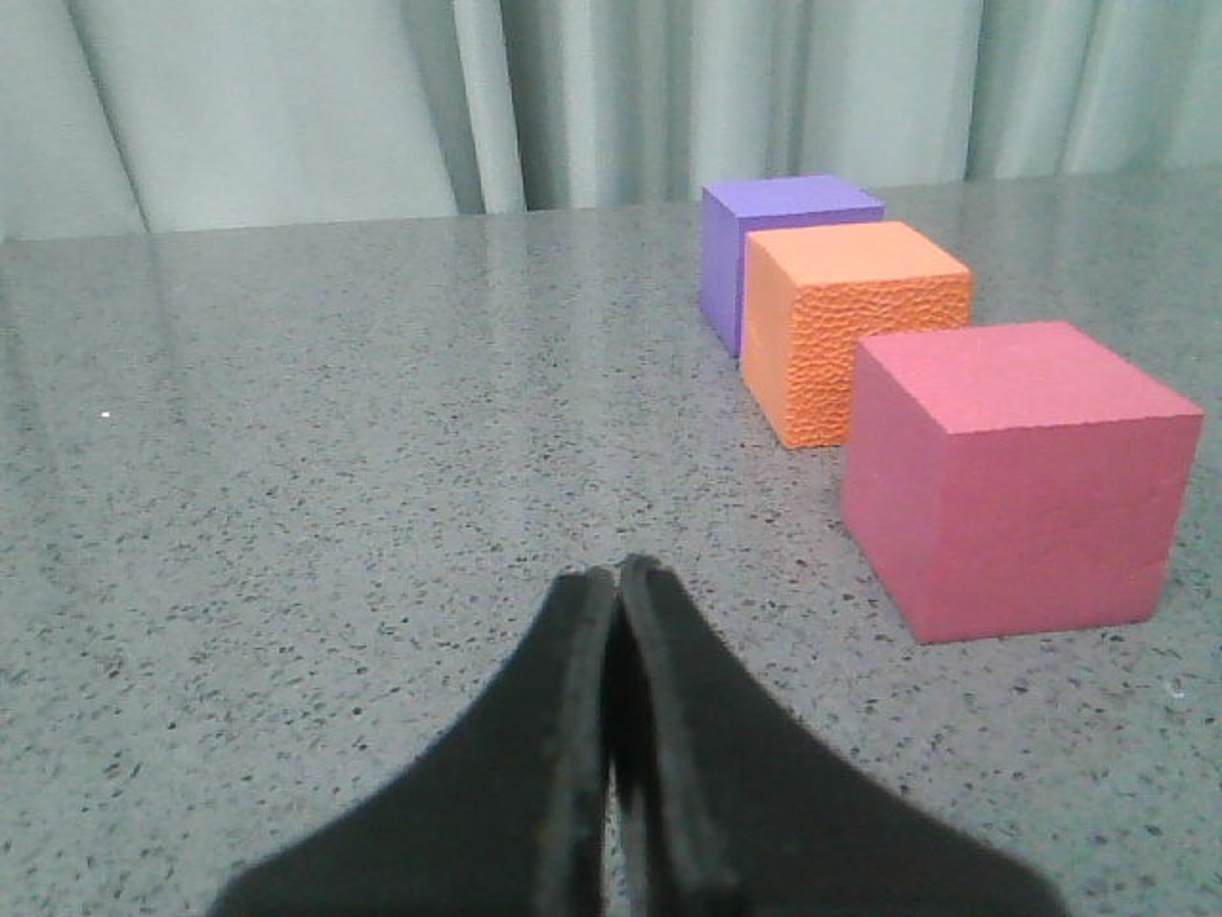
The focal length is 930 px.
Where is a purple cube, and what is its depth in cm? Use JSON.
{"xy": [749, 205], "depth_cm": 38.8}
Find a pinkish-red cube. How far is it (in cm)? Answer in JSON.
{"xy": [1016, 469], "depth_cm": 21.1}
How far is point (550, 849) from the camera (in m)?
0.06
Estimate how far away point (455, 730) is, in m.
0.08
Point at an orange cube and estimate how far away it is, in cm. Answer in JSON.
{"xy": [825, 287], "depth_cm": 29.7}
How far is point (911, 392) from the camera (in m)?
0.22
